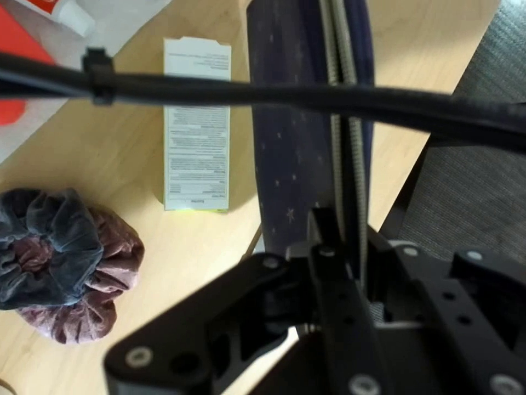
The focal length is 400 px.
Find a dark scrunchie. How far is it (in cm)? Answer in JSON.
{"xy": [73, 264], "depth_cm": 30.1}
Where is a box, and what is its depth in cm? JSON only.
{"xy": [197, 153], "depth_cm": 32.0}
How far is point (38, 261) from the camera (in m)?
0.31
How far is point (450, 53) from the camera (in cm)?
41.3
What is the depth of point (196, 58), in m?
0.31
